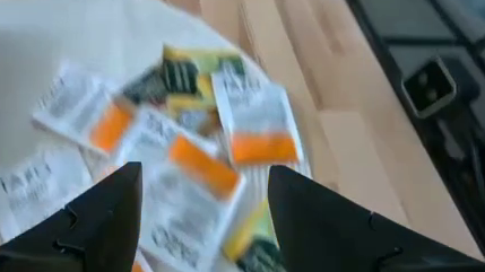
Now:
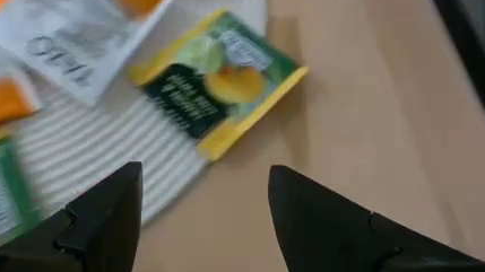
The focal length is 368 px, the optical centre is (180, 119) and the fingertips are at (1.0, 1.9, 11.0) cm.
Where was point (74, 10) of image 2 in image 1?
[178, 200]
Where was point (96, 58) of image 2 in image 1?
[200, 241]
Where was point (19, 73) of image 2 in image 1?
[143, 260]
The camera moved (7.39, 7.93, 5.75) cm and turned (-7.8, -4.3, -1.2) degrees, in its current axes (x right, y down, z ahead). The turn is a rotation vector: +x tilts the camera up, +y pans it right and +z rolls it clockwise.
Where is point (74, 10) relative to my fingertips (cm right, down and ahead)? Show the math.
Same point in image 1: (178, 200)
Lens distortion: small
Without the rotation = (178, 200) rotated by (7.8, 4.3, 1.2) degrees = (204, 149)
Disparity in y = 149 - 10 = 139 px
Pixels from centre = 149 - 119 = 30 px
Depth = (focal length · move down - pixels from centre · move ahead) / disparity = (368 · 7.93 - 30 · 5.75) / 139 = (2918.24 - 172.5) / 139 = 2745.74 / 139 = 19.8 cm
Right of the camera = (x - centre x) · depth / focal length = (74 - 180) · 19.8 / 368 = -5.7 cm
Down from the camera = (y - centre y) · depth / focal length = (10 - 119) · 19.8 / 368 = -5.9 cm
From the fingertips = (right, down, depth) - fingertips = (-5.7, -5.9, 19.8) - (1.0, 1.9, 11.0) = (-6.7, -7.8, 8.8) cm
Between the fingers? no
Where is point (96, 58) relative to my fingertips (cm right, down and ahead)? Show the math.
Same point in image 1: (200, 241)
Lens distortion: small
Without the rotation = (200, 241) rotated by (7.8, 4.3, 1.2) degrees = (225, 189)
Disparity in y = 189 - 58 = 131 px
Pixels from centre = 189 - 119 = 70 px
Depth = (focal length · move down - pixels from centre · move ahead) / disparity = (368 · 7.93 - 70 · 5.75) / 131 = (2918.24 - 402.5) / 131 = 2515.74 / 131 = 19.2 cm
Right of the camera = (x - centre x) · depth / focal length = (96 - 180) · 19.2 / 368 = -4.4 cm
Down from the camera = (y - centre y) · depth / focal length = (58 - 119) · 19.2 / 368 = -3.2 cm
From the fingertips = (right, down, depth) - fingertips = (-4.4, -3.2, 19.2) - (1.0, 1.9, 11.0) = (-5.4, -5.1, 8.2) cm
Between the fingers? no
